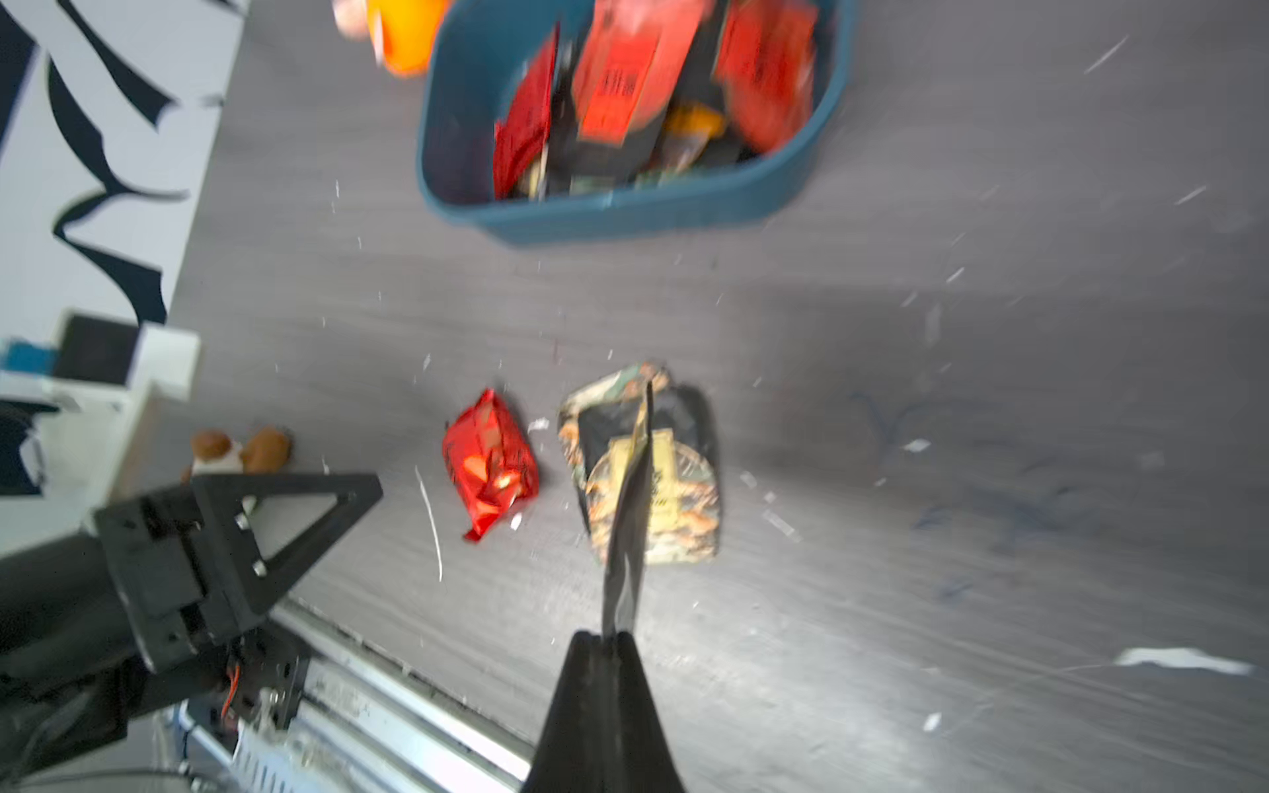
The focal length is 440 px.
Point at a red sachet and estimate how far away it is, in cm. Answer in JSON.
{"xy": [491, 464], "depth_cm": 27.0}
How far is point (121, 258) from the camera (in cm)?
50.5
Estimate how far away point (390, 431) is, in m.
0.352
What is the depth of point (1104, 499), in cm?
18.5
